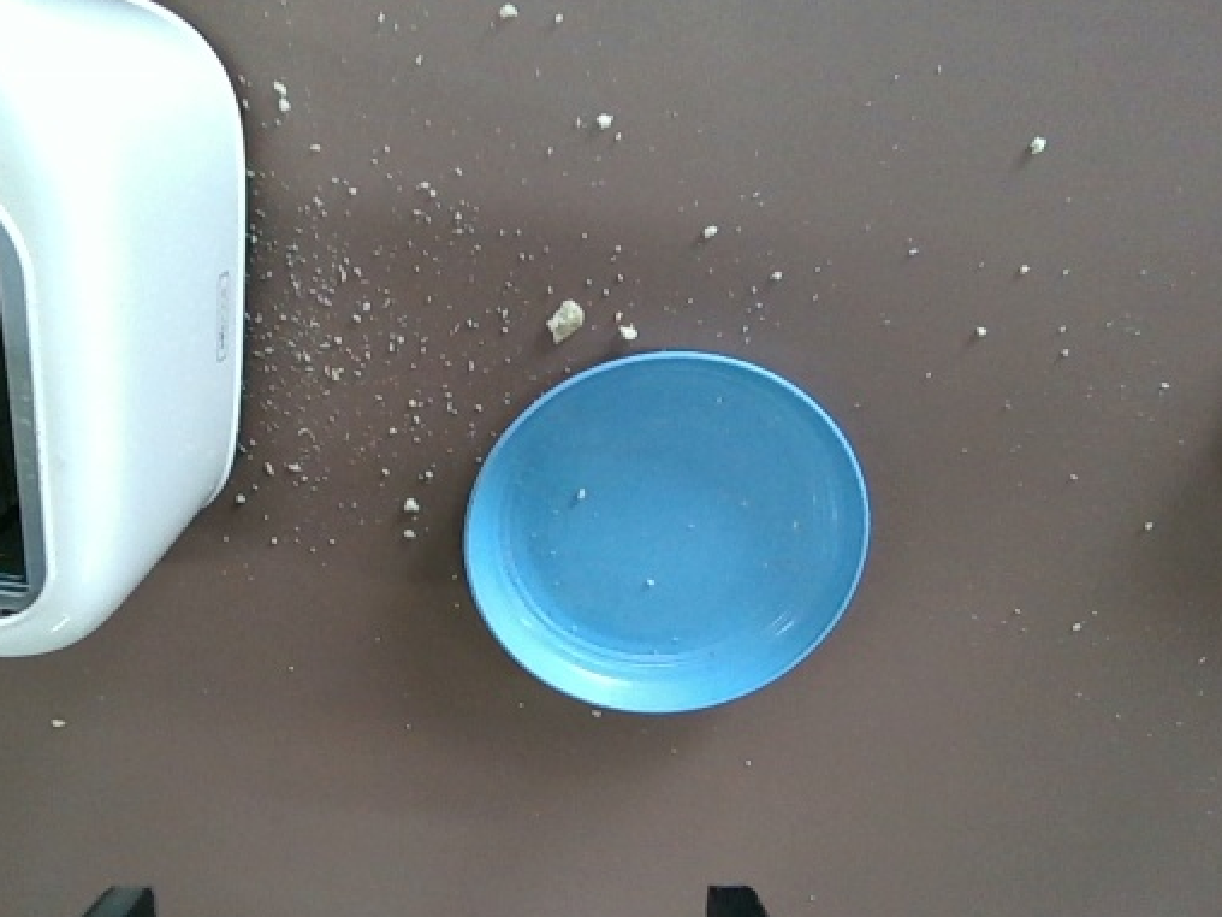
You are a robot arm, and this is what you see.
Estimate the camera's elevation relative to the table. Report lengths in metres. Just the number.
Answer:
0.437
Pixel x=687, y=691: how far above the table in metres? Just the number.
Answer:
0.020
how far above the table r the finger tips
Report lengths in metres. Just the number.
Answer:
0.319
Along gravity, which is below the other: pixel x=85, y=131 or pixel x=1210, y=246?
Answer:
pixel x=1210, y=246
